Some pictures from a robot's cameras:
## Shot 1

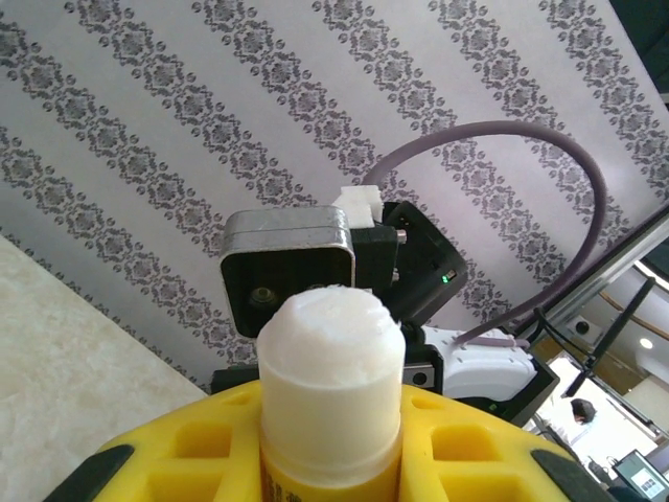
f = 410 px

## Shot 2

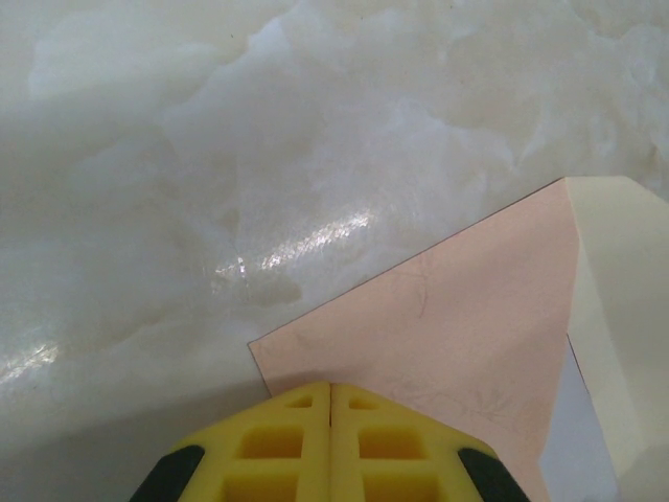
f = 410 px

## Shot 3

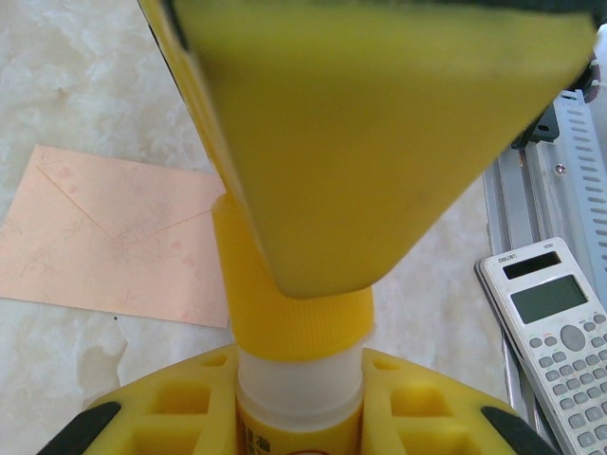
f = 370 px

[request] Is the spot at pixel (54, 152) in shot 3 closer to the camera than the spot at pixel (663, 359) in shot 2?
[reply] No.
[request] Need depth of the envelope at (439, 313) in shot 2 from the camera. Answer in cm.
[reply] 11.0 centimeters.
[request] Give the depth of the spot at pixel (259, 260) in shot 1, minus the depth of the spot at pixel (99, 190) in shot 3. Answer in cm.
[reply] -13.9 centimeters.
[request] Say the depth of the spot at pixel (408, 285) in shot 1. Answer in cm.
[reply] 23.3 centimeters.
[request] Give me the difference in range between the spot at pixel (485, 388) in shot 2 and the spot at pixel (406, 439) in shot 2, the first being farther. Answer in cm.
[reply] 4.2 centimeters.
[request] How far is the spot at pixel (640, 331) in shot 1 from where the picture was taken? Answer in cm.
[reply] 411.6 centimeters.
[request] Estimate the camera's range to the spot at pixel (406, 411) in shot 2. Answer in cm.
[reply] 7.7 centimeters.
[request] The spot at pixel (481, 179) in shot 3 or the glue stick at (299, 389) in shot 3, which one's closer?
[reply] The glue stick at (299, 389) in shot 3.
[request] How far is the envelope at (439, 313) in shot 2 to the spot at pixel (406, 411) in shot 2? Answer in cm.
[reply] 3.8 centimeters.
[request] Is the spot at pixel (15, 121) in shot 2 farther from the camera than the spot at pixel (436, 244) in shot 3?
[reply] No.
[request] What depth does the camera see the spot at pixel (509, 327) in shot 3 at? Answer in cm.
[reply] 26.9 centimeters.
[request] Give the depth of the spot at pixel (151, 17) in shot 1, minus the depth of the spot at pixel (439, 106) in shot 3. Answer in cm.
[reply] 57.3 centimeters.
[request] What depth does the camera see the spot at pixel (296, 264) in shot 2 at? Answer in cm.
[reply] 9.5 centimeters.
